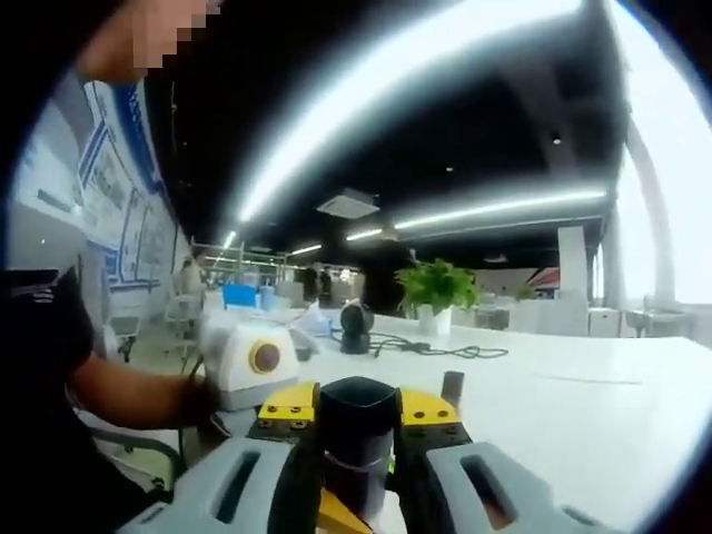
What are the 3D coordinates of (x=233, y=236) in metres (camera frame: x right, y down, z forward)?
(-3.285, -0.905, 5.079)

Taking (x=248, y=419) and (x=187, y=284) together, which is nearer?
(x=248, y=419)

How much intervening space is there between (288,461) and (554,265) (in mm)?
5891

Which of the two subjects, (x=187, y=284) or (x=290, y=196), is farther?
(x=290, y=196)

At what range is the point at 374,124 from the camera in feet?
7.208

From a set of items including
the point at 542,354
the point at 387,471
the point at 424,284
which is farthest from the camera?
the point at 424,284

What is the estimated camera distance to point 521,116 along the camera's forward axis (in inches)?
63.86

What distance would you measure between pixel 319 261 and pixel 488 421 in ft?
16.755

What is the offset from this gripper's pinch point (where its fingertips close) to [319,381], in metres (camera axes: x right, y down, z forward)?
(-0.098, 0.146, 0.272)

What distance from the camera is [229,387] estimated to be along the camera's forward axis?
5.20 inches

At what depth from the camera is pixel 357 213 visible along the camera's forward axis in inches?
172.58

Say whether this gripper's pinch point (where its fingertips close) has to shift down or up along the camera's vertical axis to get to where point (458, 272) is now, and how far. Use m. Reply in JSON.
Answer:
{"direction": "up", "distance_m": 0.060}

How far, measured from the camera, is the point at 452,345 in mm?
745

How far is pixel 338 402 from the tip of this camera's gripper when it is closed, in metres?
0.048

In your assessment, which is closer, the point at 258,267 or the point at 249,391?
the point at 249,391

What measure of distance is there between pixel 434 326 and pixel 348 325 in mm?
447

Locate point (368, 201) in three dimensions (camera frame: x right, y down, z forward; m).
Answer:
(0.038, -1.244, 3.984)

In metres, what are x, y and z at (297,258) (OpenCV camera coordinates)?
(-1.547, -0.325, 5.121)

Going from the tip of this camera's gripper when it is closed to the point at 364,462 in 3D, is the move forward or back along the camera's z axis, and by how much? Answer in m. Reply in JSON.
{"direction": "back", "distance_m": 0.045}

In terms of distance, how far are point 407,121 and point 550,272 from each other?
4514 millimetres

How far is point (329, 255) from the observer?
17.094 ft

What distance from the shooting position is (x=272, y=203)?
409.2 centimetres

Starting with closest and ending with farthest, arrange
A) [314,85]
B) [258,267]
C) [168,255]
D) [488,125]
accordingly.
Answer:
[314,85]
[488,125]
[168,255]
[258,267]

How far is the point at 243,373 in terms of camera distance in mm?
142

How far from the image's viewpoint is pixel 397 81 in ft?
5.184

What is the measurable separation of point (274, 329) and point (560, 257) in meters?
5.791

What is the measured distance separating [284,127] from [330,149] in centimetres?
69.2
